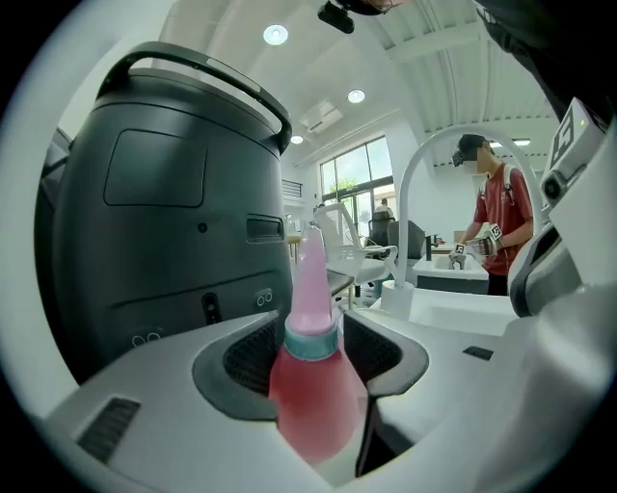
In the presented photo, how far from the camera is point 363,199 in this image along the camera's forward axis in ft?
17.128

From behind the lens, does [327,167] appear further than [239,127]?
Yes

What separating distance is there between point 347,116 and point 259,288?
21.264ft

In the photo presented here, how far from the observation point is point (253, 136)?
0.294 meters

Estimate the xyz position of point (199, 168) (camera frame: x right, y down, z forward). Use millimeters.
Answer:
(-191, -134, 199)

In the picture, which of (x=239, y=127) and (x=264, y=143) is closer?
(x=239, y=127)

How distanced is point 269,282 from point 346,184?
618.1cm

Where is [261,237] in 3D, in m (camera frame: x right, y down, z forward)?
(-0.108, -0.017, 0.321)

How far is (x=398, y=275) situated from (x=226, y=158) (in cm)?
39.1

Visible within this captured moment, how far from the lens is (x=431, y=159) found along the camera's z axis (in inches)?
111.95

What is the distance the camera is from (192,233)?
196mm

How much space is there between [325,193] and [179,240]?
6.840 metres

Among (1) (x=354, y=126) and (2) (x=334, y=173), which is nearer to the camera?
(1) (x=354, y=126)

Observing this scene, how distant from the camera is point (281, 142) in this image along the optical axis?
1.286ft

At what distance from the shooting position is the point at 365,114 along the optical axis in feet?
12.427

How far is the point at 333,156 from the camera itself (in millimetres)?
5822

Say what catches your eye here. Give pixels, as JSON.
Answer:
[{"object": "bottle", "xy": [313, 385]}]

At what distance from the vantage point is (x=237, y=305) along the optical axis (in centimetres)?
25.7
